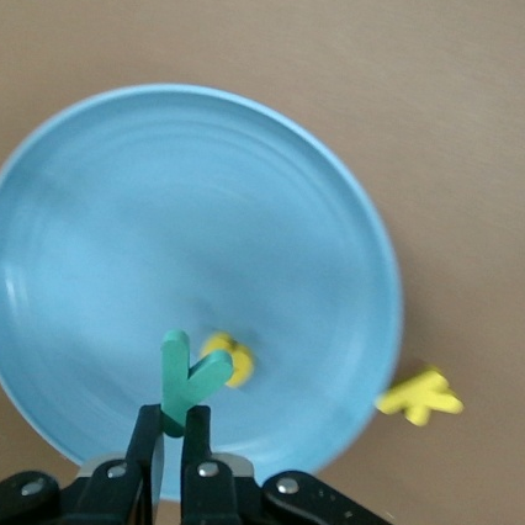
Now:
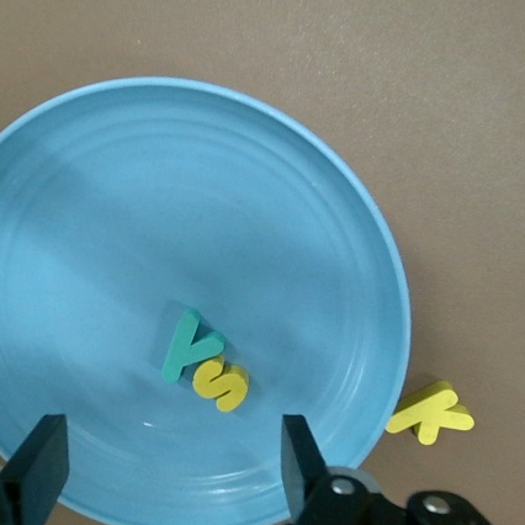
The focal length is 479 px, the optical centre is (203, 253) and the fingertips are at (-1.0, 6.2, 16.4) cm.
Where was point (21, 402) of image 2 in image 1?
[47, 375]
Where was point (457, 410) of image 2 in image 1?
[448, 394]
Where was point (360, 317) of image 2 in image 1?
[356, 305]
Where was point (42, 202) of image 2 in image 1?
[71, 195]
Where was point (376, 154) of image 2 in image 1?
[373, 156]
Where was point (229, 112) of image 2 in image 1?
[240, 116]
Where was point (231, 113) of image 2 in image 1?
[242, 117]
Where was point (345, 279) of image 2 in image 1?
[343, 270]
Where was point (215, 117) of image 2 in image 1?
[227, 121]
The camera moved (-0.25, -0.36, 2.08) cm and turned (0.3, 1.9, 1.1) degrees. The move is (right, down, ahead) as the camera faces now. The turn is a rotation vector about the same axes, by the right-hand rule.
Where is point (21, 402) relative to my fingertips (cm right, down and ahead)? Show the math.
In image 1: (47, 375)
Lens distortion: small
Corrected for the turn = (47, 375) rotated by (-0.3, -1.9, -1.1) degrees = (31, 382)
Parallax in y = 382 − 402 = -20 px
Pixels from centre = 382 − 253 = 129 px
Depth = (focal length × move down − pixels from centre × move ahead) ÷ parallax = (479 × (-0.36) − 129 × 2.08) ÷ (-20) = (-172.44 − 268.32) ÷ (-20) = -440.76 ÷ (-20) = 22.0 cm
Right of the camera = (x − centre x) × depth ÷ focal length = (21 − 203) × 22.0 ÷ 479 = -8.4 cm
Down from the camera = (y − centre y) × depth ÷ focal length = (402 − 253) × 22.0 ÷ 479 = 6.8 cm
From the fingertips = (right, down, depth) − fingertips = (-8.4, 6.8, 22.0) − (-1.0, 6.2, 16.4) = (-7.4, 0.6, 5.6) cm
Between the fingers? no
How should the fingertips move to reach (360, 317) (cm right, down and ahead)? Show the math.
In image 1: (356, 305)
Lens distortion: small
Corrected for the turn = (356, 305) rotated by (-0.3, -1.9, -1.1) degrees = (340, 304)
Parallax in x = 340 − 360 = -20 px
Pixels from centre = 340 − 203 = 137 px
Depth = (focal length × move right − pixels from centre × move ahead) ÷ parallax = (479 × (-0.25) − 137 × 2.08) ÷ (-20) = (-119.75 − 284.96) ÷ (-20) = -404.71 ÷ (-20) = 20.2 cm
Right of the camera = (x − centre x) × depth ÷ focal length = (360 − 203) × 20.2 ÷ 479 = 6.6 cm
Down from the camera = (y − centre y) × depth ÷ focal length = (317 − 253) × 20.2 ÷ 479 = 2.7 cm
From the fingertips = (right, down, depth) − fingertips = (6.6, 2.7, 20.2) − (-1.0, 6.2, 16.4) = (7.6, -3.5, 3.8) cm
Between the fingers? no
